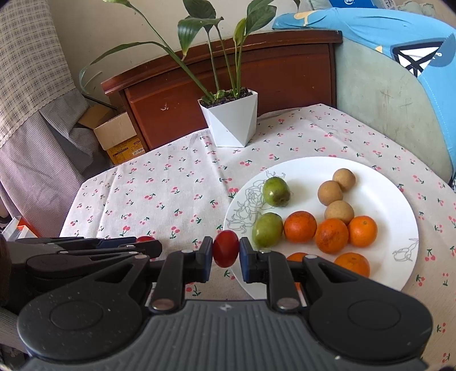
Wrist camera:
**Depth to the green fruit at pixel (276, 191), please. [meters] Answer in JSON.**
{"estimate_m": 0.213}

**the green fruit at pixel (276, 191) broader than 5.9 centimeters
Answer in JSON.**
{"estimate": false}

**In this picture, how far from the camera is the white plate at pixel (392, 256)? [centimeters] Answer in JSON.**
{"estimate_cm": 14.0}

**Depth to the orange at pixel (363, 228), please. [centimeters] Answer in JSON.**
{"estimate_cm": 15.4}

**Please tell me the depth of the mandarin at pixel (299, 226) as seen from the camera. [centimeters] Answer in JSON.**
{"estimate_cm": 17.7}

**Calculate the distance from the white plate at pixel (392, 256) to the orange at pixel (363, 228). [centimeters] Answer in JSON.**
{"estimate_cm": 4.2}

